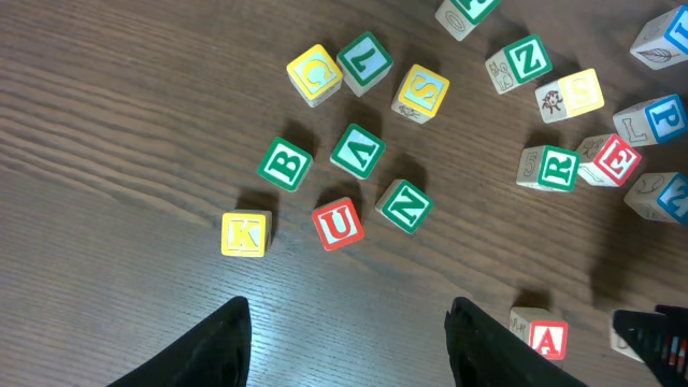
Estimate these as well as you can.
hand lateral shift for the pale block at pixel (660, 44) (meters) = right by 0.24
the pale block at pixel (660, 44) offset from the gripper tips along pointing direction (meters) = 0.22
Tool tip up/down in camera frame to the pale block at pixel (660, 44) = up
